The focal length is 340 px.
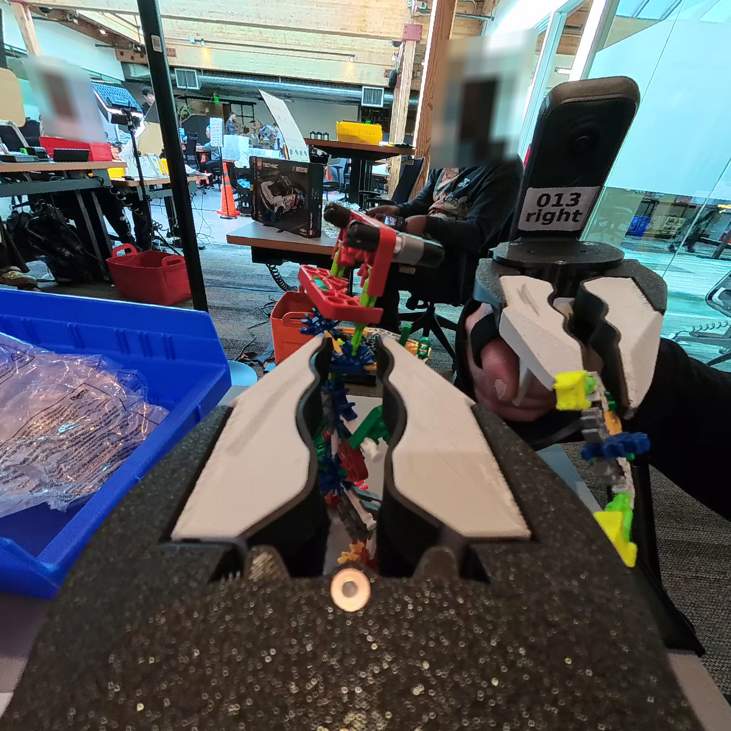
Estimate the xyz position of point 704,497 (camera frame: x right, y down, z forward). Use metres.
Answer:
(0.296, 0.117, 0.298)

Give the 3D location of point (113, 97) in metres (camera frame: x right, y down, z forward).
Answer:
(-1.631, -1.727, 2.202)

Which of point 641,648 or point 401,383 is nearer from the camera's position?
point 641,648

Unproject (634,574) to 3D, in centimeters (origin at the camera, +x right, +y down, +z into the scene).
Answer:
(18.6, 14.5, 23.3)

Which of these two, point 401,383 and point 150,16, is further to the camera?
point 150,16

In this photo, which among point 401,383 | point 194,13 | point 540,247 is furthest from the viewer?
point 194,13

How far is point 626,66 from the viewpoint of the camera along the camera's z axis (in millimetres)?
2575

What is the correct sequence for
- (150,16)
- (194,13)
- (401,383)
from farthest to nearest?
(194,13)
(150,16)
(401,383)

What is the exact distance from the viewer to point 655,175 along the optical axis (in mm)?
2211

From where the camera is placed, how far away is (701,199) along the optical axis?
75.61 inches

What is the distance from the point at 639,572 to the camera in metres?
0.234

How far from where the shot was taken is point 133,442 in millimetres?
260

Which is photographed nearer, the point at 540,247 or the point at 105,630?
the point at 105,630

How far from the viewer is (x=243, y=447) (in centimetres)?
8.0

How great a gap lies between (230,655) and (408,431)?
0.055 metres

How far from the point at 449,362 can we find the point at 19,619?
6.212 feet

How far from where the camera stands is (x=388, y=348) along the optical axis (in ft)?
0.398

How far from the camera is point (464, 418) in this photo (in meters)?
0.090

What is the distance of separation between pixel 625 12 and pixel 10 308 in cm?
432.1

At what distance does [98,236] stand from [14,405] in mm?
2963

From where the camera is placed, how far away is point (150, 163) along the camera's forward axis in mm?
2665

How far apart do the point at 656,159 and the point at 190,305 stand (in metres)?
3.201

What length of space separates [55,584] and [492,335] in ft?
0.855
